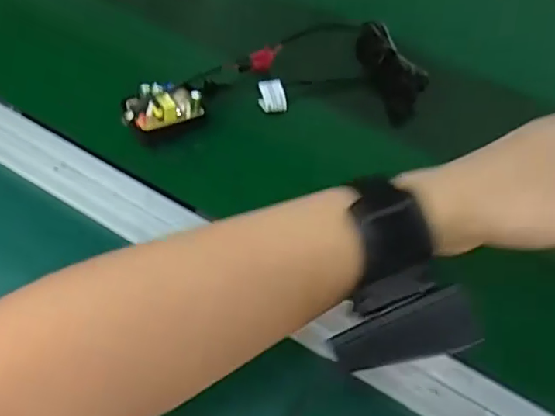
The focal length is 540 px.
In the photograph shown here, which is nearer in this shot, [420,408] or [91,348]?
[91,348]

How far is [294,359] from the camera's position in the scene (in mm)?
337

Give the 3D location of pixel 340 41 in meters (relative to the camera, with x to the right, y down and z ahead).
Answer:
(0.057, -0.151, 0.488)

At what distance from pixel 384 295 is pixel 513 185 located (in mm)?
80

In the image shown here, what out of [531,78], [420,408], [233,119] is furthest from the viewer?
[531,78]

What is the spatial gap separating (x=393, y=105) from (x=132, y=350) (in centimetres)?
31.5

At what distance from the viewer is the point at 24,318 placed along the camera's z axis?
20.0 cm

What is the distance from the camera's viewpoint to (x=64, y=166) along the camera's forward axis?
0.41 m

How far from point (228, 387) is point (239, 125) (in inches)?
8.42

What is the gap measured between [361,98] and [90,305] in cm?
34.0

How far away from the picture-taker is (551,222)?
25.2cm

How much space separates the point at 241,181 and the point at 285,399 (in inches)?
7.66

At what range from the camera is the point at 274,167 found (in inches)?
18.11

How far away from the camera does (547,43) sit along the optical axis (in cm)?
58.8

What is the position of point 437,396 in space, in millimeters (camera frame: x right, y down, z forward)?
(97, 114, 325)

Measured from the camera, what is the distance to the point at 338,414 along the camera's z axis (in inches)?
12.82

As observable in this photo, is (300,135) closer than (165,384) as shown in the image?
No

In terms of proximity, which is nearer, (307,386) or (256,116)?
(307,386)

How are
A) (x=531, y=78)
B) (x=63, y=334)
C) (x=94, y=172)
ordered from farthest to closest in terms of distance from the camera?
1. (x=531, y=78)
2. (x=94, y=172)
3. (x=63, y=334)

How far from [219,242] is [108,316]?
0.06 m

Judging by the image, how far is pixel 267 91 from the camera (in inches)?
17.42

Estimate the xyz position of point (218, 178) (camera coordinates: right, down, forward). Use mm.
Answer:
(-50, -25, 457)

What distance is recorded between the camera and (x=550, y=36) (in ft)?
1.92
